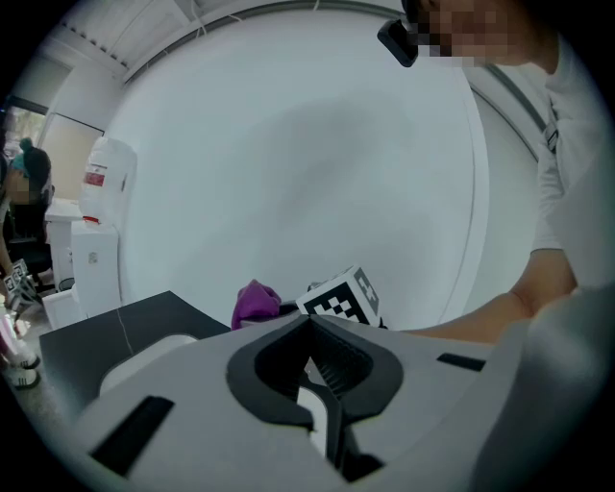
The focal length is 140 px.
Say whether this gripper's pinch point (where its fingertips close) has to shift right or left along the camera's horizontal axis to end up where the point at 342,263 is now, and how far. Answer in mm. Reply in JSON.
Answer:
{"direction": "right", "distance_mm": 82}

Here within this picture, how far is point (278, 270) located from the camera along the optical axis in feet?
1.29

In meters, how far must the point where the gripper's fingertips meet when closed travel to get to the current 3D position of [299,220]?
0.29

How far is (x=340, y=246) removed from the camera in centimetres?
36.9

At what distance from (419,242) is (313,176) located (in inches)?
13.46

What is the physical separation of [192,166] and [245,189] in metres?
0.27

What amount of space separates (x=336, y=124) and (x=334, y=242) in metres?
0.35

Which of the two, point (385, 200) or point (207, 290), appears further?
point (207, 290)

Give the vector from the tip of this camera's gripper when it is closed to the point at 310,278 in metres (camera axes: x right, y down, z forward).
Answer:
(0.000, 0.033, 0.274)

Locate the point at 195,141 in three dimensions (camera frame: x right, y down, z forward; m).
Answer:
(-0.433, -0.402, 0.402)

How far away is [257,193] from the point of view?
1.270ft

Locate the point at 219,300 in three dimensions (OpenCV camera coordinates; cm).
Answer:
(-29.8, 18.4, 42.8)

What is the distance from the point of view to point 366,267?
364mm

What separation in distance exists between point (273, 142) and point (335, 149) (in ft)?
0.60

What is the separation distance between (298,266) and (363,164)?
32.8 centimetres

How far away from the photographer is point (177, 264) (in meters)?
0.45

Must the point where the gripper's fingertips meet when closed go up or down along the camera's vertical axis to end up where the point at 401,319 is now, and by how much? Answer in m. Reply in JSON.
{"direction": "down", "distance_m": 0.163}

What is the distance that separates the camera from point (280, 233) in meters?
0.39

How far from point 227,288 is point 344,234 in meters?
0.39

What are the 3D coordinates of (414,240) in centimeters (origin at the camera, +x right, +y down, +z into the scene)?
(29.1, -1.4, 34.4)

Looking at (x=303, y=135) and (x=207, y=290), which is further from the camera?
(x=207, y=290)

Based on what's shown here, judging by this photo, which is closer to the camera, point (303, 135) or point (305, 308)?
point (305, 308)

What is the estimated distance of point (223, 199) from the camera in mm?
402

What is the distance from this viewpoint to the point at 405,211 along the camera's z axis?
0.34 m

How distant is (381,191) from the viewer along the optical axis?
0.35 m

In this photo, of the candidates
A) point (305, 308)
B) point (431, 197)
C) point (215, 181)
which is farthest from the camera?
point (215, 181)

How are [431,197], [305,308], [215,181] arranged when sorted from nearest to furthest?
[305,308] < [431,197] < [215,181]
